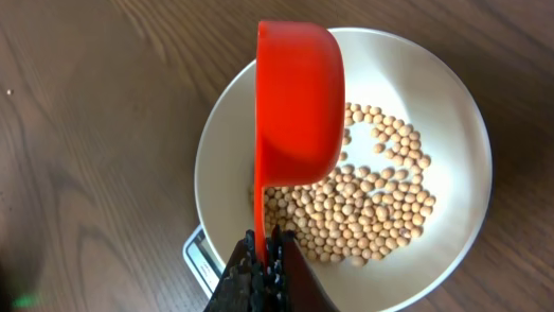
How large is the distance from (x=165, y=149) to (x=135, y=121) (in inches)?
2.60

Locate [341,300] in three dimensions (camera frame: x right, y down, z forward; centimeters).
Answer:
(3.7, 8.4, 20.5)

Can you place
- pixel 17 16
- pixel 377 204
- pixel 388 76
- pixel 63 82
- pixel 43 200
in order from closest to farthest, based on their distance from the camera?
pixel 388 76 < pixel 377 204 < pixel 43 200 < pixel 63 82 < pixel 17 16

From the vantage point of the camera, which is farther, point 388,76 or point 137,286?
point 137,286

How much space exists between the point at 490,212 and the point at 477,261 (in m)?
0.035

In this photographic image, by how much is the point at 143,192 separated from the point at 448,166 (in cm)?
30.1

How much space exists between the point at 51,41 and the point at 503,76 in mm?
607

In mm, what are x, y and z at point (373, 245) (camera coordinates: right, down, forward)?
(62, 58, 229)

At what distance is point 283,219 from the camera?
25.5 centimetres

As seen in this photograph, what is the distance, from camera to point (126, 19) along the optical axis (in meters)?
0.459

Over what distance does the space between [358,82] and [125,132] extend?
0.971 ft

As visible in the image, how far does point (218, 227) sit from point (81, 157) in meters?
0.301

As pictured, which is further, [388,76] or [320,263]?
[320,263]

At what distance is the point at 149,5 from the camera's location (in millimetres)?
446

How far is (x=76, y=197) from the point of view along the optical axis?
416 mm

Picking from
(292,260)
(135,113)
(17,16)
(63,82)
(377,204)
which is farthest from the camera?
(17,16)

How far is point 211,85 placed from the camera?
1.215 ft

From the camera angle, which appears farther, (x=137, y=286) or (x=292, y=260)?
(x=137, y=286)

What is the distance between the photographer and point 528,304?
0.752ft

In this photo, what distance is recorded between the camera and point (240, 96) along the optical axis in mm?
235

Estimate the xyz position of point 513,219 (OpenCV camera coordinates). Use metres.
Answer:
(0.159, 0.042, 0.242)

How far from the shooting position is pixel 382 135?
242 mm

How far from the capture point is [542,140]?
0.245 m
